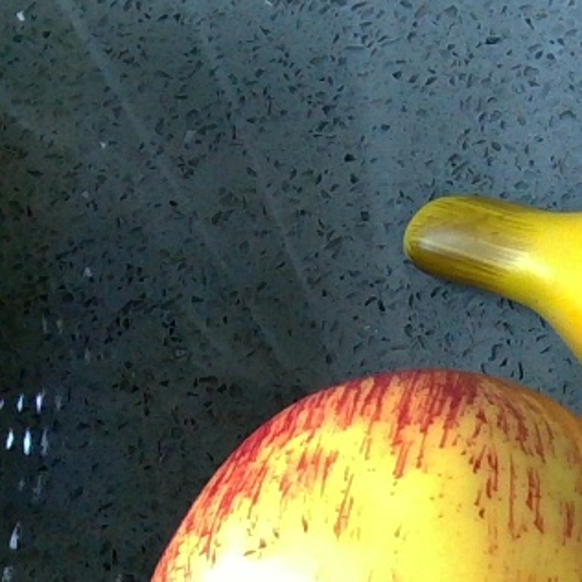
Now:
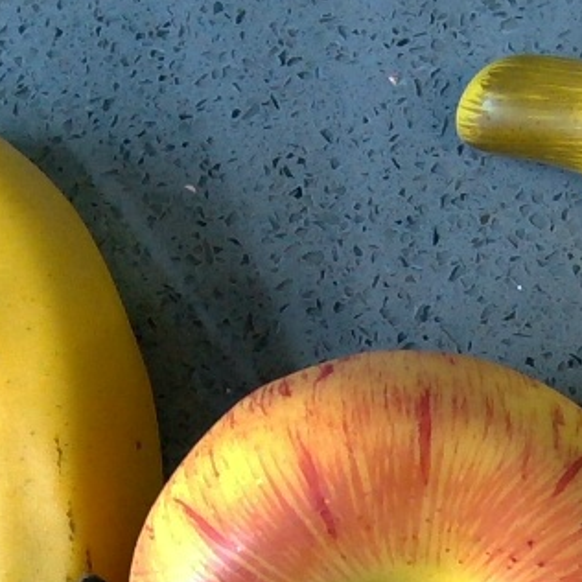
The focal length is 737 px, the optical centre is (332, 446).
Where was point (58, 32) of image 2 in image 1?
out of view
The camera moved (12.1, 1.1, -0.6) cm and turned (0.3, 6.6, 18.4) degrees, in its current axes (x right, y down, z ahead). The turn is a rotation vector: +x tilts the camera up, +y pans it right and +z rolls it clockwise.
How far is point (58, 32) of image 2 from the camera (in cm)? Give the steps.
Match in image 1: out of view, so can't triangulate
Estimated depth ≈ 16.6 cm
